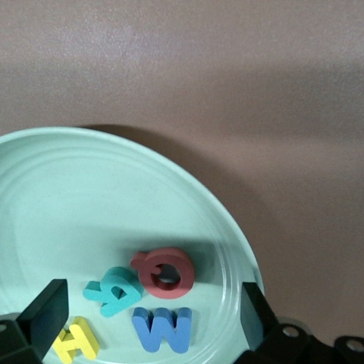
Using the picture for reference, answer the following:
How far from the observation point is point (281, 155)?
15.1 cm

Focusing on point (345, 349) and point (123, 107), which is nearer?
point (345, 349)

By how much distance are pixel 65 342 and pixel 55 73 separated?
0.578 ft

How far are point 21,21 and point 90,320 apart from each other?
0.613 ft

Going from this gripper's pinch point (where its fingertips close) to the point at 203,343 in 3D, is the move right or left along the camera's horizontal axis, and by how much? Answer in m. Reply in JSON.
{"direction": "right", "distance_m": 0.029}

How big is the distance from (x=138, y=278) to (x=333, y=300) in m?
0.119

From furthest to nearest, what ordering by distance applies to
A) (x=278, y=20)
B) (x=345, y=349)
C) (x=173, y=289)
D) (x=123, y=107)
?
1. (x=173, y=289)
2. (x=123, y=107)
3. (x=278, y=20)
4. (x=345, y=349)

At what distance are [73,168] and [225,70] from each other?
0.095m

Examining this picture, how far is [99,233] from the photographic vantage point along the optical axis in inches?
6.95

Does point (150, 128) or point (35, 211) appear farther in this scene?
point (35, 211)

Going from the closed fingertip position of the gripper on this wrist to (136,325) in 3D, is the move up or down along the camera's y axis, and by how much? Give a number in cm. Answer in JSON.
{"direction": "down", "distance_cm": 2.9}

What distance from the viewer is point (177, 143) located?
6.12 inches

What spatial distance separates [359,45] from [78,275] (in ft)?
0.649

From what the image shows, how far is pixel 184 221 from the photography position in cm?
16.5

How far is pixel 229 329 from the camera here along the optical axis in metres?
0.176

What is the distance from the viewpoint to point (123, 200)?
0.166m

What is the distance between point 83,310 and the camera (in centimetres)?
19.9

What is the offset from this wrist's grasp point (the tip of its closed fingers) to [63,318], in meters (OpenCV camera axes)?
(-0.044, 0.004, -0.020)

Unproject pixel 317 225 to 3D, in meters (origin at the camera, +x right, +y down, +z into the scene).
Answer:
(0.074, 0.024, 0.162)

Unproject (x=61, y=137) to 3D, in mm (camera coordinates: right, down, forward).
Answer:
(-60, -23, 145)

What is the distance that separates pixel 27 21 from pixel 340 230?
196 mm

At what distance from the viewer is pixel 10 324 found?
105 mm

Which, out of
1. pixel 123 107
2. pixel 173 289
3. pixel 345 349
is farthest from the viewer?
pixel 173 289

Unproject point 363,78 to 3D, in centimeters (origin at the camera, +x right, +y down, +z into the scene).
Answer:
(8.2, -4.7, 13.5)

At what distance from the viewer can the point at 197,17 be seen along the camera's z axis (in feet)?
0.440

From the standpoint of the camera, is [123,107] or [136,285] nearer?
[123,107]

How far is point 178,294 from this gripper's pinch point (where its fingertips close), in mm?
17
